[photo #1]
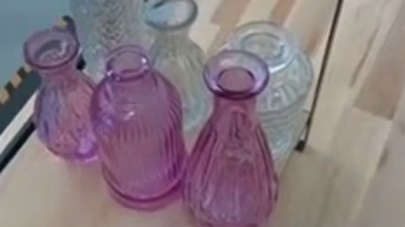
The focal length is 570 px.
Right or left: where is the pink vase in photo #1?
Left.
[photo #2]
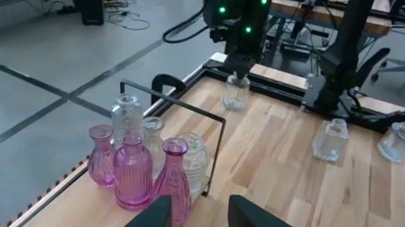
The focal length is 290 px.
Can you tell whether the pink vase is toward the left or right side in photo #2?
Left.
